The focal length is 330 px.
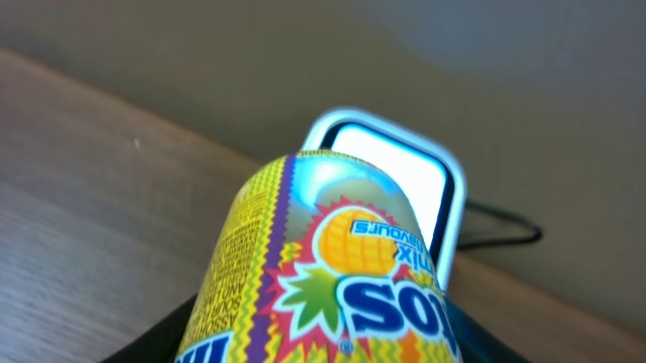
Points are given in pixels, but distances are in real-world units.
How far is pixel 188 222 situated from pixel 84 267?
0.194 ft

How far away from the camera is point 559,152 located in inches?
7.87

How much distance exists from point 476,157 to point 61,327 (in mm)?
256

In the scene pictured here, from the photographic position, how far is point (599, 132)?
185mm

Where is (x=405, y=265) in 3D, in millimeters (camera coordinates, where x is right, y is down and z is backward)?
(18, 18, -68)

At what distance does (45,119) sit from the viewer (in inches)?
8.93

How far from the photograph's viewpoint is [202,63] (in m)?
0.236

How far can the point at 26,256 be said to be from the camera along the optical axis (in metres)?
0.172

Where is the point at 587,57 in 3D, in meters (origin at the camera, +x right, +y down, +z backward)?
(0.134, -0.061, -0.162)

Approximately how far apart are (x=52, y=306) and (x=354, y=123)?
18.0 centimetres

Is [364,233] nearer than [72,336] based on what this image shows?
Yes

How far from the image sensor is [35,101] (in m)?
0.234

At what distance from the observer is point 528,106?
0.187m

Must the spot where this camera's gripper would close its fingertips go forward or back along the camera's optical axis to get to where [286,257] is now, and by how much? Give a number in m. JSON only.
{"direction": "back", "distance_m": 0.029}

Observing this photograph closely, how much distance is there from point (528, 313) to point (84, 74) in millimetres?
403

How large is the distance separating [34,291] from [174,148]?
4.68 inches

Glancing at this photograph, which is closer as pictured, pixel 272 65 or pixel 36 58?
pixel 272 65

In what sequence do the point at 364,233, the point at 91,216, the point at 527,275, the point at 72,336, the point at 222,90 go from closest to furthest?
1. the point at 364,233
2. the point at 72,336
3. the point at 91,216
4. the point at 222,90
5. the point at 527,275

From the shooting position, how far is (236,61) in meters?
0.227

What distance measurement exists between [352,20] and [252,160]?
0.128m

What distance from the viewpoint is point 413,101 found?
0.680 ft

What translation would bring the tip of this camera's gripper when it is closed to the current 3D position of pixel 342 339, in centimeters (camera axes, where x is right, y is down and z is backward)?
(0.4, -0.9, 4.2)

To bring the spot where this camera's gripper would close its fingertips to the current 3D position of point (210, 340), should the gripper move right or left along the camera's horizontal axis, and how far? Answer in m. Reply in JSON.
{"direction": "left", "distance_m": 0.019}

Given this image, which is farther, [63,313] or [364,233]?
[63,313]

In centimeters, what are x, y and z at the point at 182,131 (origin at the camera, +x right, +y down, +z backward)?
(-10.8, -3.8, -25.6)

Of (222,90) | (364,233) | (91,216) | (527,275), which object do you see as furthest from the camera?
(527,275)

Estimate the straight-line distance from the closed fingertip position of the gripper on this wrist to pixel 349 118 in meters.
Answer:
0.111
